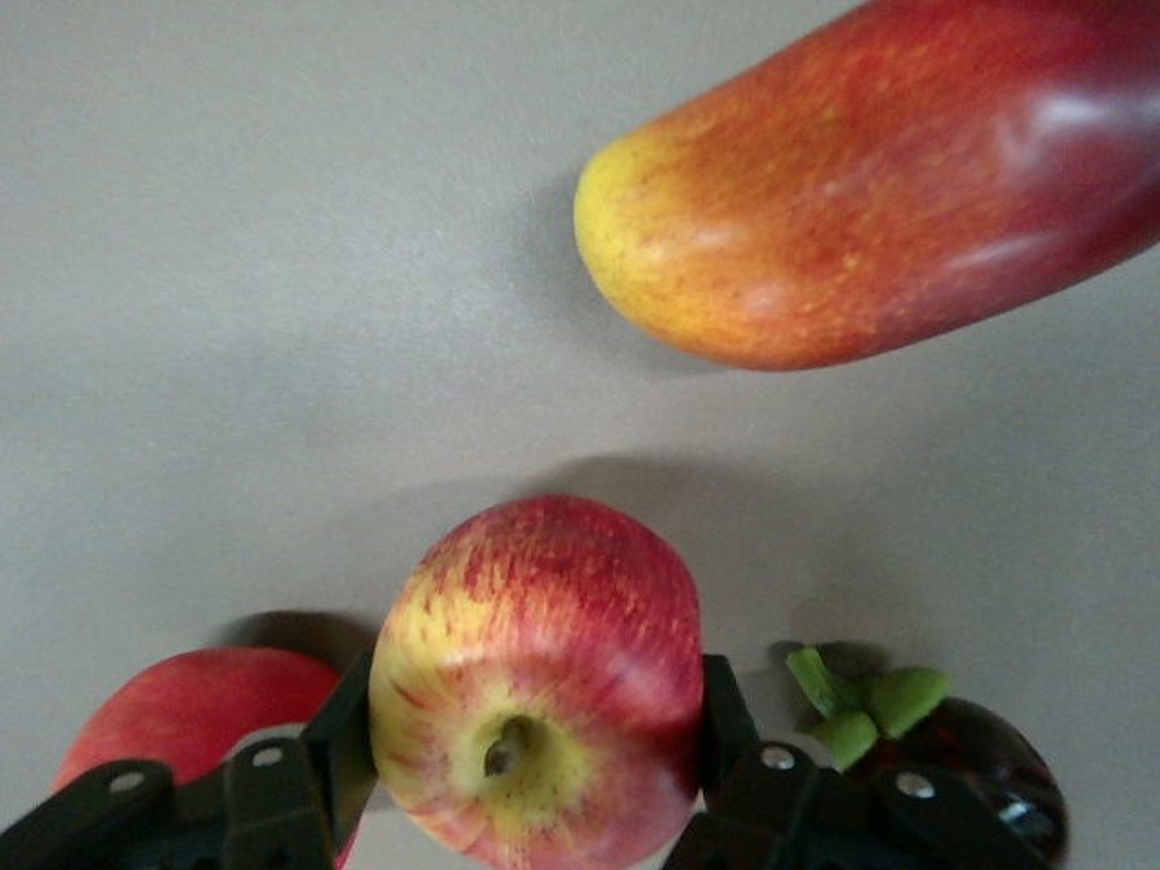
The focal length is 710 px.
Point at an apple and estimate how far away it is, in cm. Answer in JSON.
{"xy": [537, 678], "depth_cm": 12.1}
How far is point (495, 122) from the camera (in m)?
0.17
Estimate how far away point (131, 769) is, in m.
0.10
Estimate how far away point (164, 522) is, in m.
0.22
